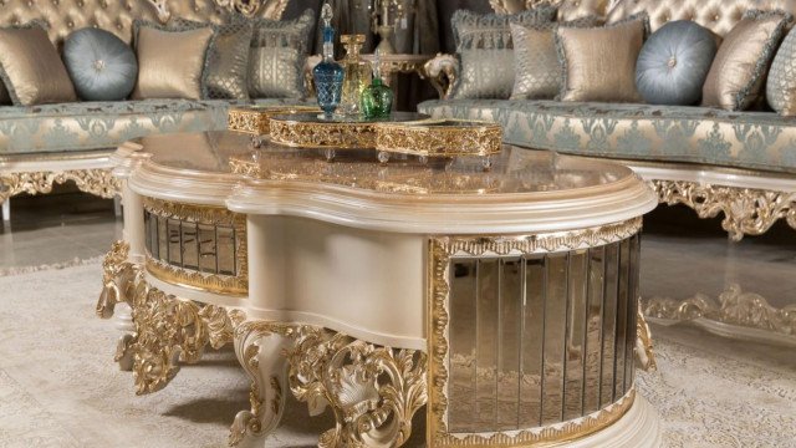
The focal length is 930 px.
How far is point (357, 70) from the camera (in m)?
2.480
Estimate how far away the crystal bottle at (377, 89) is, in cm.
233.2
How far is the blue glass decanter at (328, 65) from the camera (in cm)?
239.8
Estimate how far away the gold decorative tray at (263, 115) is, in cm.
248.3
